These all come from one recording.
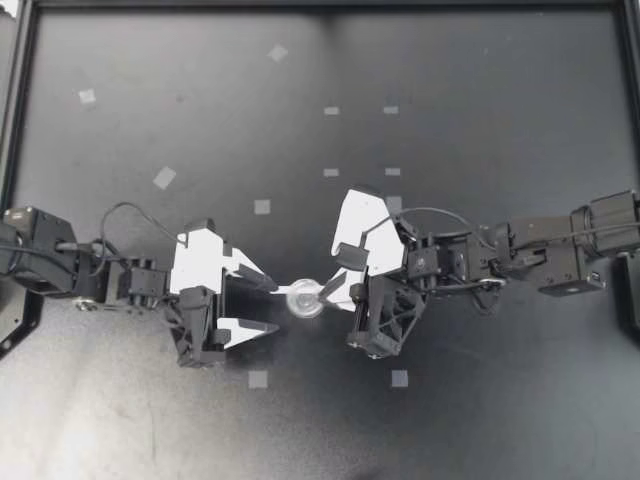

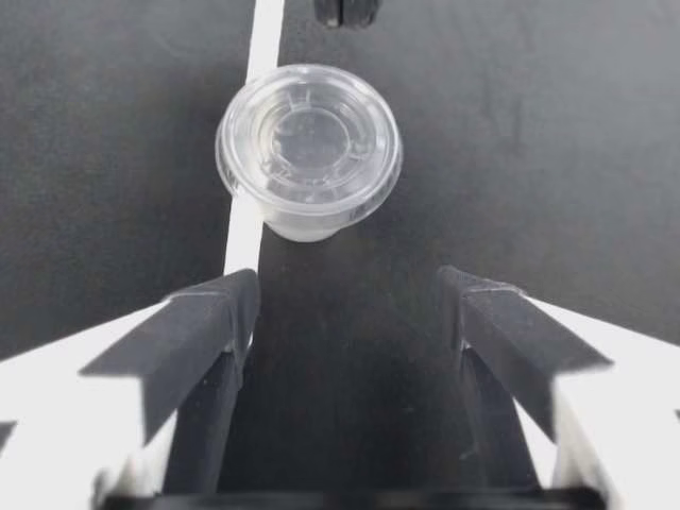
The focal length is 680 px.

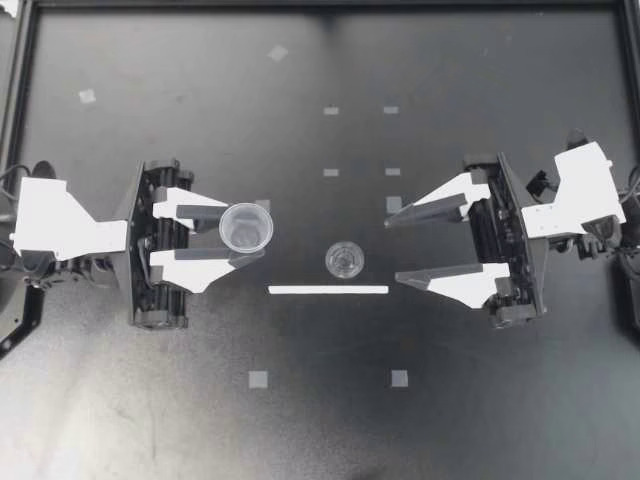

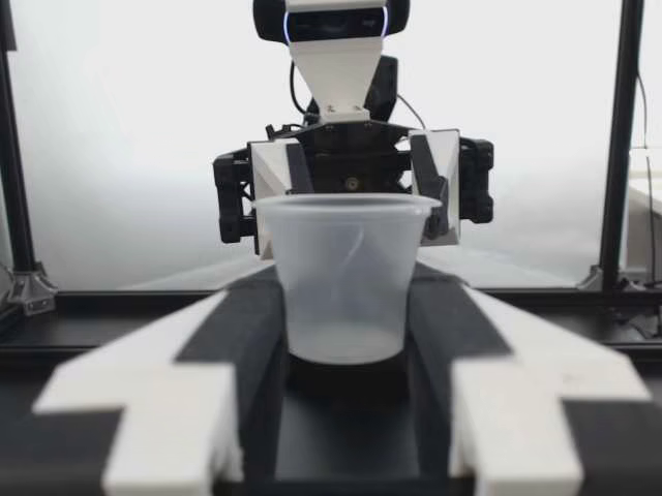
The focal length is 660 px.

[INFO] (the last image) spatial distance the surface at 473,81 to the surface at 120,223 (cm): 51
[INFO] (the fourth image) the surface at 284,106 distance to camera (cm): 88
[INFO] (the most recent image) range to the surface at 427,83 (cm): 85
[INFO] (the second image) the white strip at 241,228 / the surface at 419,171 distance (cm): 6
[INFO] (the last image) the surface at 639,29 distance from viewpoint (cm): 73
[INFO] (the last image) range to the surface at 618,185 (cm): 78
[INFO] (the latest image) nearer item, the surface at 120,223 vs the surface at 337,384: surface at 337,384
